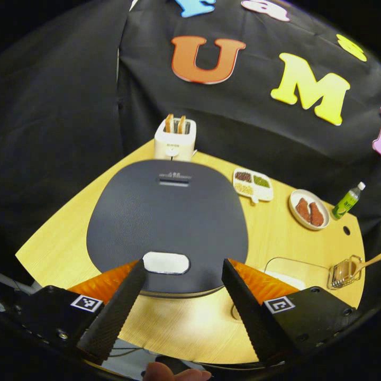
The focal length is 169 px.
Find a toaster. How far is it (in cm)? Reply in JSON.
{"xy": [175, 140], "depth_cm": 43.4}
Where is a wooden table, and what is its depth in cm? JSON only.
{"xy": [64, 248], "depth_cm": 29.6}
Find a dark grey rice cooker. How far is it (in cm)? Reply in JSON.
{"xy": [167, 217], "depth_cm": 22.6}
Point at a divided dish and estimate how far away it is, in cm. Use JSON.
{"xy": [254, 183], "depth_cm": 58.4}
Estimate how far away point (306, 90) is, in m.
0.442
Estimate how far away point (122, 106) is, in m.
0.716
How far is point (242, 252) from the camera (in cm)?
19.8
